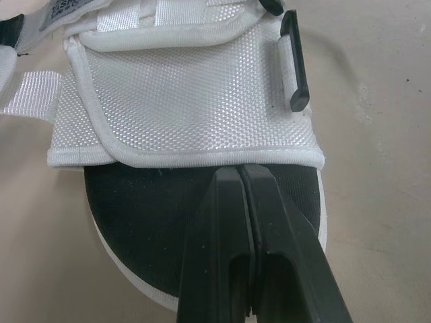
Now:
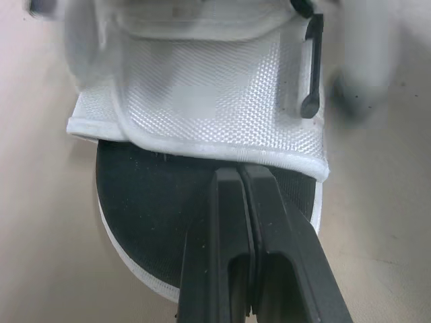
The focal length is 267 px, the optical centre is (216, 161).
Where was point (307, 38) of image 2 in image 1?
moved
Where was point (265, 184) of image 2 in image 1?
on the gripper
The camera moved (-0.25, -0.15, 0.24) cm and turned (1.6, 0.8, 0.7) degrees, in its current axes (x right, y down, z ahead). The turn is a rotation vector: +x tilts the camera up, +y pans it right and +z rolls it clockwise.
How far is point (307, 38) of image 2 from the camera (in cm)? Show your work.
Same point in image 1: it moved, so can't triangulate
Depth by eye ≈ 10.5 cm
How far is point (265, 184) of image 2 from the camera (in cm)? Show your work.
Same point in image 1: it moves with the camera, so can't triangulate
Depth by eye ≈ 7.3 cm
